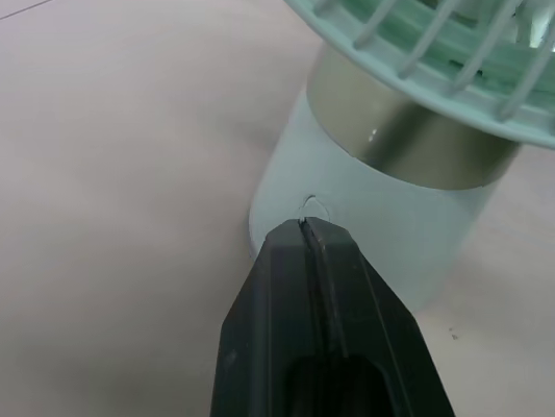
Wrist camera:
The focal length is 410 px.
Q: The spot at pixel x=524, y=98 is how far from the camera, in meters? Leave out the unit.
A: 0.068
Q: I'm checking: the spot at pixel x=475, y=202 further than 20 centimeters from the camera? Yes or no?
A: No.
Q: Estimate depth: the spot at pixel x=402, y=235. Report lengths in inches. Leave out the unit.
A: 4.6
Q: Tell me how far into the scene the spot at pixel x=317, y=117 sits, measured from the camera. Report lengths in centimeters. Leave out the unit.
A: 11.5
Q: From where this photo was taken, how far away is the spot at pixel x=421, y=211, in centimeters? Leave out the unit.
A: 11.1
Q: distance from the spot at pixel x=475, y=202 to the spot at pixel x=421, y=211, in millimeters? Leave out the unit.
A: 18
